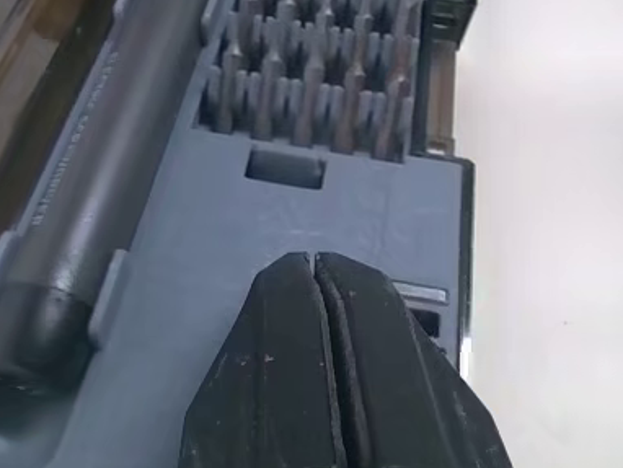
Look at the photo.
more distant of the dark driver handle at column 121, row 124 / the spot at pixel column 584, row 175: spot at pixel column 584, row 175
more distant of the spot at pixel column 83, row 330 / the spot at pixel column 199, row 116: spot at pixel column 199, row 116
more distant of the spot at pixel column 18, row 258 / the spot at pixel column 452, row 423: spot at pixel column 18, row 258
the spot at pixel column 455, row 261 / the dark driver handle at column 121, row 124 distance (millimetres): 61
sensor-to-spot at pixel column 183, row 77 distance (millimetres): 123
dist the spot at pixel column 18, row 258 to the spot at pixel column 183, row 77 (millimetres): 50
